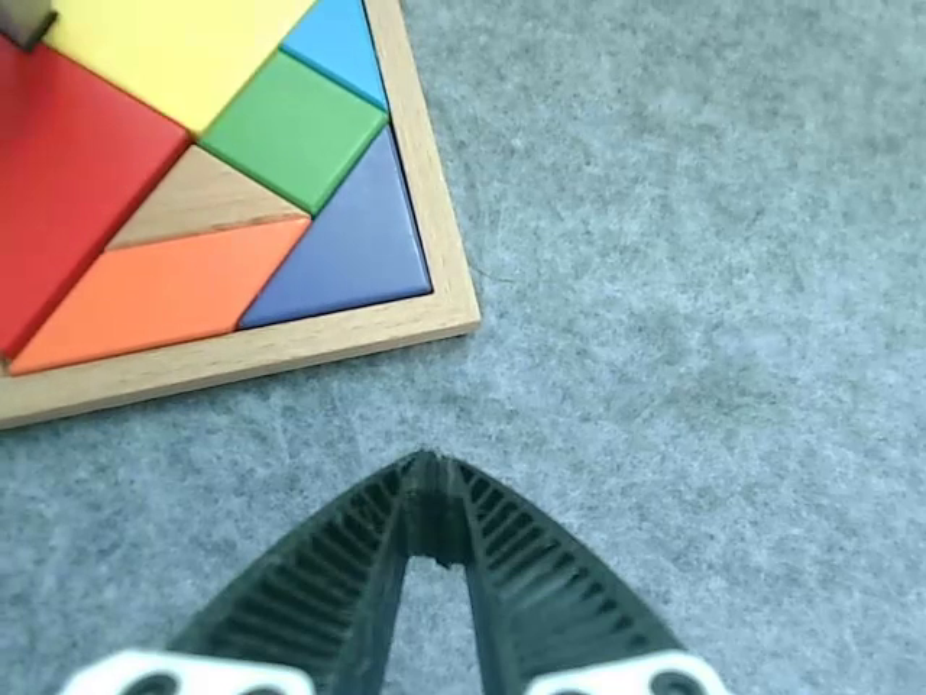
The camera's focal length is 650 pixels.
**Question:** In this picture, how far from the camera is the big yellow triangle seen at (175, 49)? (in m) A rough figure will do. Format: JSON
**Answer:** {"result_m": 0.18}

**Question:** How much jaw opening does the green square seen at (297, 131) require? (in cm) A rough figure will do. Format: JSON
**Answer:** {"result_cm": 4}

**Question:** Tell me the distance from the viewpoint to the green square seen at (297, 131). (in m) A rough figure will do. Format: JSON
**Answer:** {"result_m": 0.17}

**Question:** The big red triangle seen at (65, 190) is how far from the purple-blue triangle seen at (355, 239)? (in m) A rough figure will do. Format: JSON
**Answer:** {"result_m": 0.07}

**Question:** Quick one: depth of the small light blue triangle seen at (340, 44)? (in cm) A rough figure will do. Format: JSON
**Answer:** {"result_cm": 18}

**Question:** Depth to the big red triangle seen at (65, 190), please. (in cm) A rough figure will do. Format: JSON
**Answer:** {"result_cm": 16}

